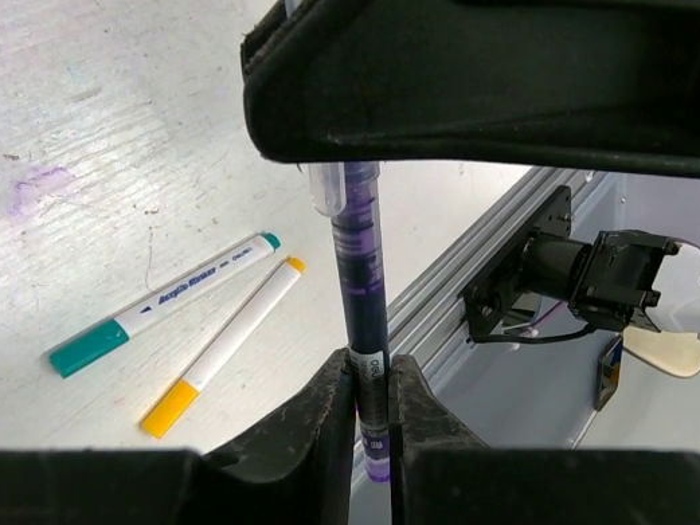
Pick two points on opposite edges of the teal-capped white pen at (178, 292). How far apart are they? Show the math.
Actual span ≈ 12.2 cm
Endpoints: (54, 366), (275, 236)
Span in the image = √((275 − 54)² + (366 − 236)²) = 256 px
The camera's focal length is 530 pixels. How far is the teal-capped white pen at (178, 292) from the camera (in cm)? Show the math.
Depth = focal length × actual span ÷ span in the image = 530 × 12.2 ÷ 256 = 25.3 cm
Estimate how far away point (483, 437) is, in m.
0.619
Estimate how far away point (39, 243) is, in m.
0.210
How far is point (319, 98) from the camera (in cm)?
7.6
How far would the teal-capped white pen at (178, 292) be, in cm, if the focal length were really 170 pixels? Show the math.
Depth = focal length × actual span ÷ span in the image = 170 × 12.2 ÷ 256 = 8.1 cm
